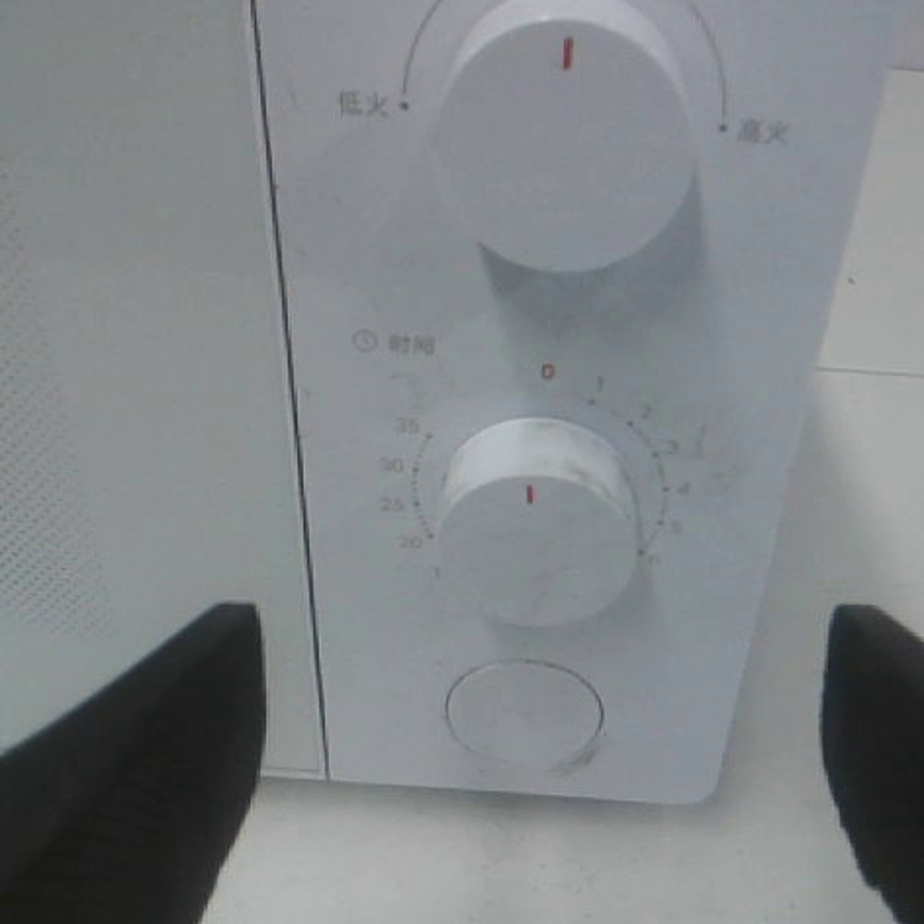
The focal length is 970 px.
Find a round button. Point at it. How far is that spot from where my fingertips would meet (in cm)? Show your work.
Where the fingertips would meet: pixel (549, 671), depth: about 12.0 cm
Round button: pixel (562, 132), depth: about 13.4 cm
Ahead = object depth - fingertip depth = 13.4 - 12.0 = 1.4 cm
Right of the fingertips: about 0.2 cm
Down from the fingertips: about -7.0 cm
Straight-line distance = sqrt(ahead^2 + right^2 + down^2) = sqrt(1.4^2 + 0.2^2 + (-7.0)^2) = 7.1 cm
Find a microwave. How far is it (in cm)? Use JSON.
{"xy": [380, 316], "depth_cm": 16.9}
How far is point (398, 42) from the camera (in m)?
0.145
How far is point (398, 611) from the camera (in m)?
0.207
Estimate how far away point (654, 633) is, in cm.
20.7
